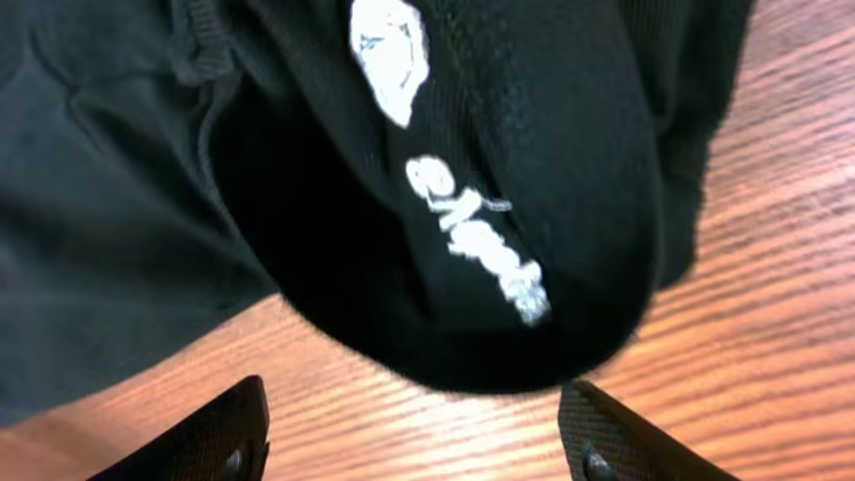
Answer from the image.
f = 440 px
> Project the fingertip-to-black cloth at x=571, y=131 vector onto the approach axis: how long is it? No need to be exact.
For the fingertips to be even with the black cloth at x=571, y=131, the arm must advance 2 cm.
> What is the full left/right, up/down, forward/back move of the jaws toward the small white logo at x=476, y=242? No need to be exact.
For the jaws to reach the small white logo at x=476, y=242, they need to travel 1 cm to the right, 3 cm up and 2 cm forward.
> Which way is the black cloth at x=571, y=131, left or right of the gripper jaws?
With the gripper as reference, the black cloth at x=571, y=131 sits to the right.
